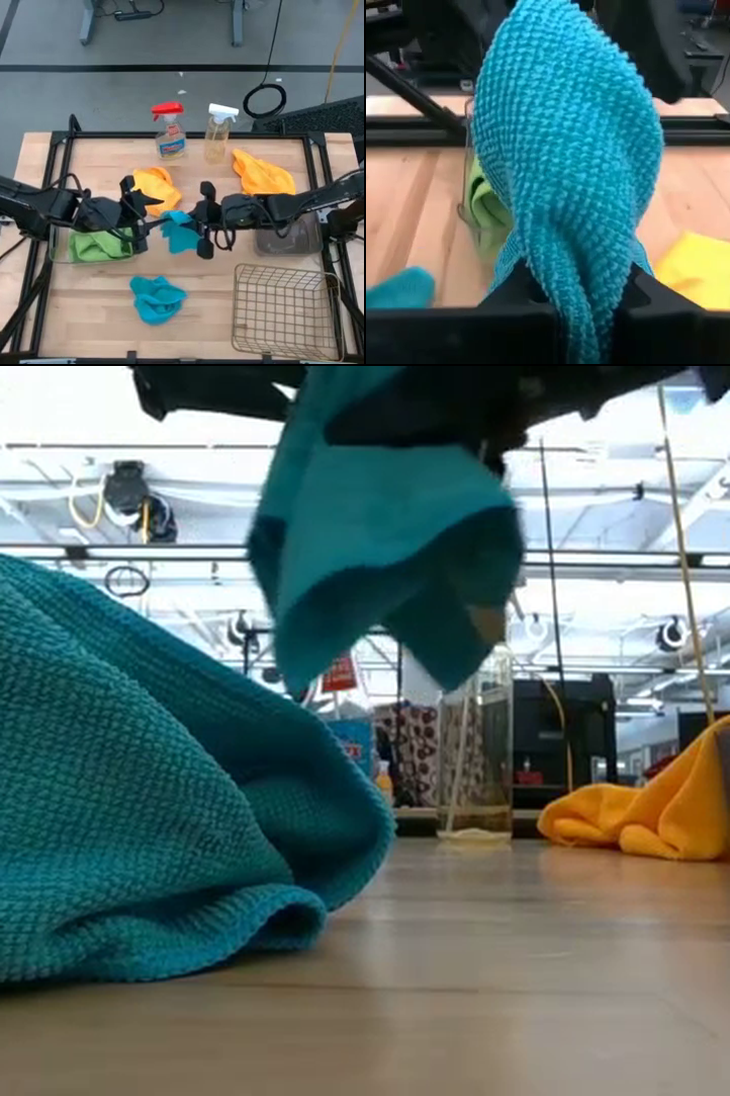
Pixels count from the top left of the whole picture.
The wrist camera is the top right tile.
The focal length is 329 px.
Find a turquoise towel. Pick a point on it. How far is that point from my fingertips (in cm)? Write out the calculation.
Where the fingertips would meet: pixel (571, 239), depth ≈ 10.9 cm
Turquoise towel: pixel (571, 273), depth ≈ 6.1 cm
Ahead = object depth - fingertip depth = 6.1 - 10.9 = -4.8 cm
Right of the fingertips ≈ -0.5 cm
Down from the fingertips ≈ -0.2 cm
Straight-line distance = √(ahead² + right² + down²) = √((-4.8)² + (-0.5)² + (-0.2)²) = 4.8 cm
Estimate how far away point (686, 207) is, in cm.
44.6
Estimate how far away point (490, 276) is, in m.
0.354
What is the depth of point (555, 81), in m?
0.062
